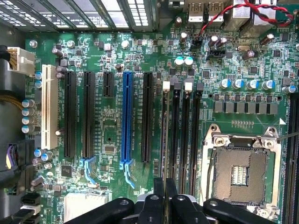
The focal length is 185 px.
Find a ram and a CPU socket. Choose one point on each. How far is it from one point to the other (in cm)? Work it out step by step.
Ram: at (164, 135), depth ≈ 19.1 cm
CPU socket: at (242, 168), depth ≈ 18.6 cm
Difference in the image plane ≈ 8.6 cm
Depth difference = 19.1 - 18.6 = 0.5 cm
Distance = sqrt(difference in the image plane^2 + depth difference^2) = sqrt(8.6^2 + 0.5^2) = 8.6 cm
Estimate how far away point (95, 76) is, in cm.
19.5
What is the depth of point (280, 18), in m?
0.172
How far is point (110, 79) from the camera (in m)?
0.187
